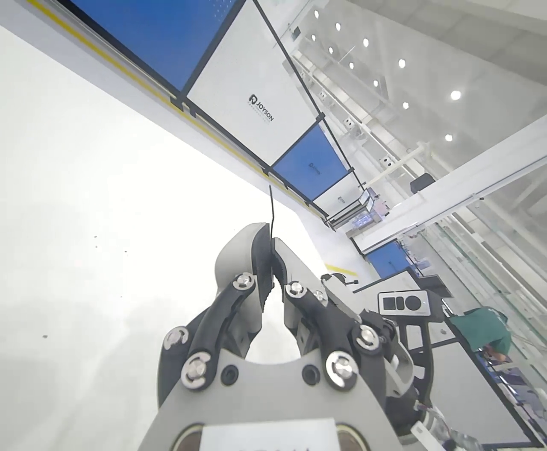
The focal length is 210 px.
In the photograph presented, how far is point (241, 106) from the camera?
6.250ft

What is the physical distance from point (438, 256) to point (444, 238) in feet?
1.480

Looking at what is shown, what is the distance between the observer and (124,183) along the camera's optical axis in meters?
0.250

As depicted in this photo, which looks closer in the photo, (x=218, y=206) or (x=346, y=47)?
(x=218, y=206)

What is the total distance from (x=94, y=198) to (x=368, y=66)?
619.8 cm

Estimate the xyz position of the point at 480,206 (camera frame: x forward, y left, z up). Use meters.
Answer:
(3.831, -4.317, 0.617)

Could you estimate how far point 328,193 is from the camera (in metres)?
3.653

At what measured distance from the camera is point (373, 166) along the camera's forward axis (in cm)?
480.8

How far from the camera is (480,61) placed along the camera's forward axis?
2560mm

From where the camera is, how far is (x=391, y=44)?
359.2 centimetres

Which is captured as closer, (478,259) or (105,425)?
(105,425)

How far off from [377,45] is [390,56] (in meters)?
0.384

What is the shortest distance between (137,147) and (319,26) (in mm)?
6812

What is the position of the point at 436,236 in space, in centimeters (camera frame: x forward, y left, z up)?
(460.4, -401.6, 0.4)

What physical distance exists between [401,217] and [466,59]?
8.737 feet

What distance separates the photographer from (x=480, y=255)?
4044 mm

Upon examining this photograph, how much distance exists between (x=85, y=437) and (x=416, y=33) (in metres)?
5.340

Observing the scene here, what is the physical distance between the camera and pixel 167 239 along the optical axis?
257 mm

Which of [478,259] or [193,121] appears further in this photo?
[478,259]

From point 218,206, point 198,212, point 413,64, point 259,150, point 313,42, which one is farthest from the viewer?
point 313,42

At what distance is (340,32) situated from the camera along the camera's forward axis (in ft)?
14.169

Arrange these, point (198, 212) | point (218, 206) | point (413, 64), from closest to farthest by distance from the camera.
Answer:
point (198, 212) < point (218, 206) < point (413, 64)

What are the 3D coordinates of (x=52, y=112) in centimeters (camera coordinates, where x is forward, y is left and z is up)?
(22.2, 26.1, 15.0)
